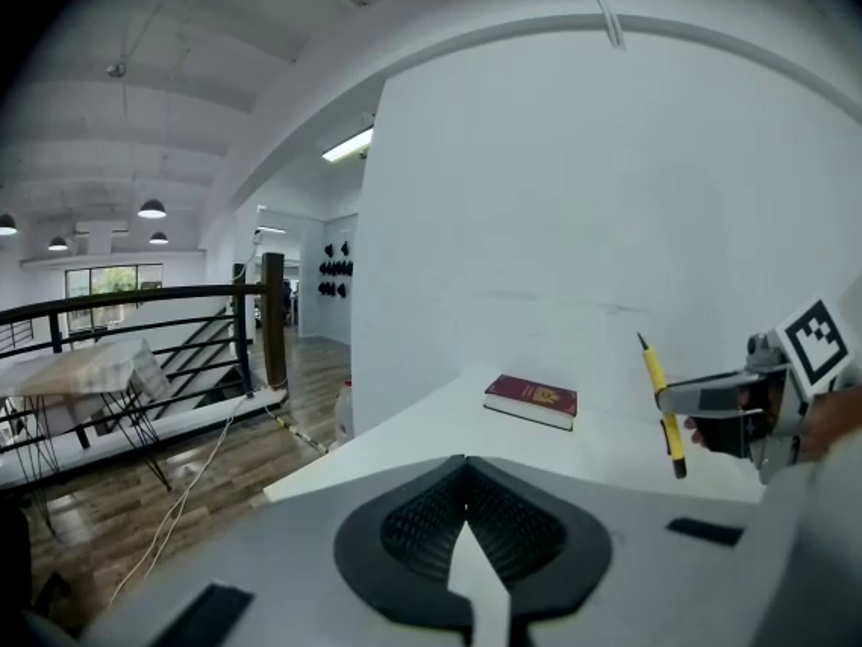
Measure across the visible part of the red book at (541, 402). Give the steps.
Physical size ≈ 22.0 cm
Edge pixels: (487, 389), (575, 411)
Size in pixels = √((575 − 487)² + (411 − 389)²) = 91 px
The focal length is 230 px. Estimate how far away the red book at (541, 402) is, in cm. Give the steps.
Distance = focal length × physical size / size in pixels = 230 × 22.0 / 91 = 55.6 cm
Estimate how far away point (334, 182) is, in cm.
366.8
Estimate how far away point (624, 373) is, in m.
0.552
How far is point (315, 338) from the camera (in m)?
4.204
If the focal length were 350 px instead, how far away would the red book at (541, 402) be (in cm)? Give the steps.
Distance = focal length × physical size / size in pixels = 350 × 22.0 / 91 = 84.6 cm
